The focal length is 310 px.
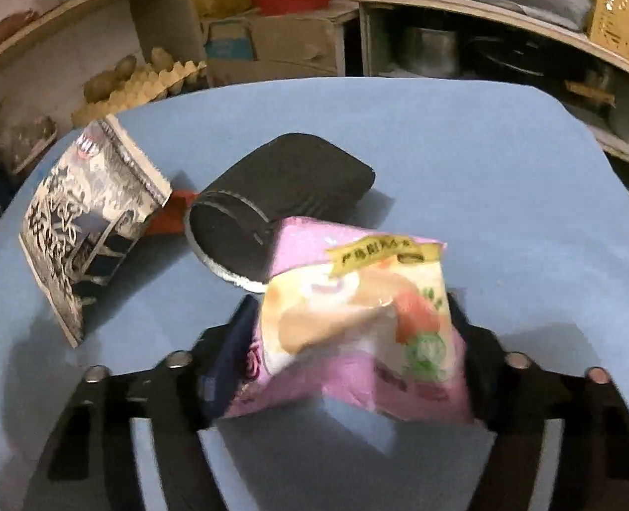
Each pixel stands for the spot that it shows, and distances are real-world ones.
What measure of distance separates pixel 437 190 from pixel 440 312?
12.0 centimetres

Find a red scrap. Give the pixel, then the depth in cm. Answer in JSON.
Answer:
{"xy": [169, 214], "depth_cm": 17.6}

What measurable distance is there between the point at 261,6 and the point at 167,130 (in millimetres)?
470

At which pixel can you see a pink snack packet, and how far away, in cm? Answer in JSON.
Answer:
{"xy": [360, 318], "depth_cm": 8.1}

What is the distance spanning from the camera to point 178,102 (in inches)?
11.87

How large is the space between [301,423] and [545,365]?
0.373 feet

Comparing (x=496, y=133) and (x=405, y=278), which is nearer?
(x=405, y=278)

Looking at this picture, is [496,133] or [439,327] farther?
[496,133]

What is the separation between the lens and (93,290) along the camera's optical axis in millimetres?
145

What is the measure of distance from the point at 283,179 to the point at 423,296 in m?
0.082

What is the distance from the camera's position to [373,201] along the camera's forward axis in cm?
18.1

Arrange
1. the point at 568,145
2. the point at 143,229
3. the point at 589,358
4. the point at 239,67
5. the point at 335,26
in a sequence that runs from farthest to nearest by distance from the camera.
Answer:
the point at 239,67 → the point at 335,26 → the point at 568,145 → the point at 143,229 → the point at 589,358

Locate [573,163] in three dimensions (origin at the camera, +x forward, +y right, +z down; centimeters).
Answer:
(17.6, 21.0, -6.9)

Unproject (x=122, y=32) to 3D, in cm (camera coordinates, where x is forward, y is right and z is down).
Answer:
(54.6, -55.3, -57.8)

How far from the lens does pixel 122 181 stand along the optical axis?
0.486ft

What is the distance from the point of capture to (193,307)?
0.509ft

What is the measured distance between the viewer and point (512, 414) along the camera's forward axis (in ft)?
0.168

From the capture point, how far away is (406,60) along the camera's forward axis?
23.10 inches

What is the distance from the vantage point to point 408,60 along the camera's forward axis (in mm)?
584

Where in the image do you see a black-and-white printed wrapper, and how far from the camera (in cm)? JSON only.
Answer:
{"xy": [81, 225], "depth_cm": 13.4}
